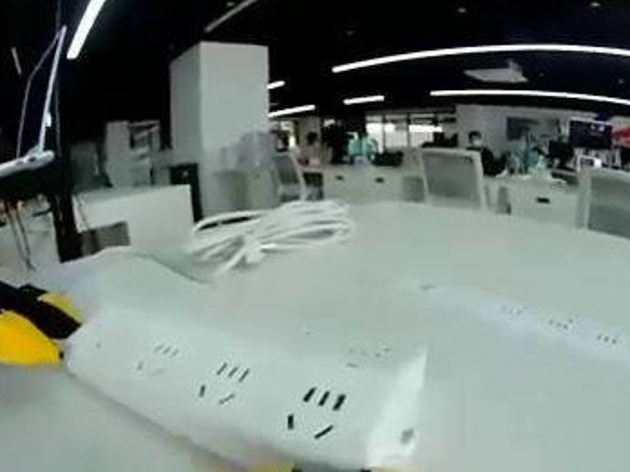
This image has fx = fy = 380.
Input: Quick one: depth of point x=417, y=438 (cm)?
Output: 15.8 centimetres
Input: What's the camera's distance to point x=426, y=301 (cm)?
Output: 32.7 centimetres
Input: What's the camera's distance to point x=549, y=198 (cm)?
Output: 191.9 centimetres
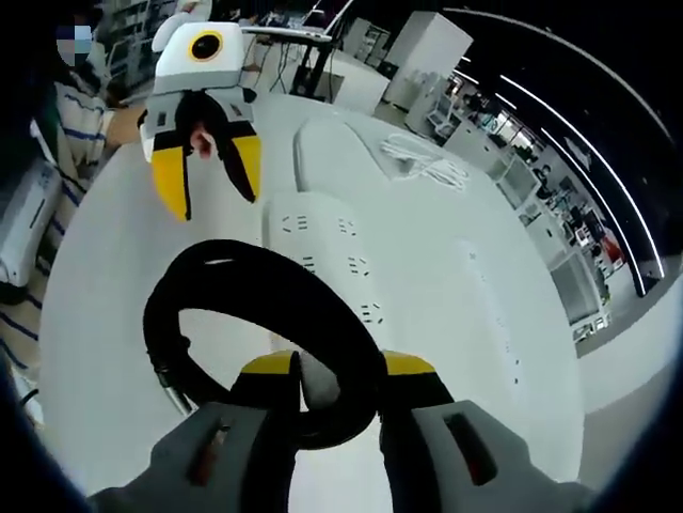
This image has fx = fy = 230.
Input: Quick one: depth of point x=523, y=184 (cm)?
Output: 152.5 centimetres
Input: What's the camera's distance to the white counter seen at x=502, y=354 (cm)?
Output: 24.6 centimetres
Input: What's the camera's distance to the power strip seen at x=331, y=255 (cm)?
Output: 19.1 centimetres
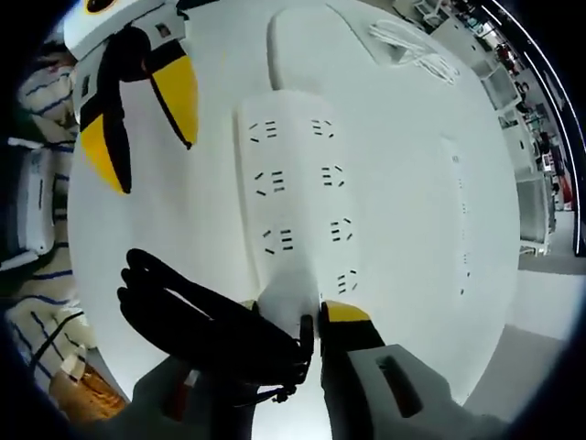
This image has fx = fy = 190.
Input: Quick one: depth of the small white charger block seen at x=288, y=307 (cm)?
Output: 9.9 centimetres
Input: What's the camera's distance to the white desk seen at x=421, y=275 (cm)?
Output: 20.2 centimetres
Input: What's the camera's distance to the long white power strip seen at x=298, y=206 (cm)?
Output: 14.5 centimetres
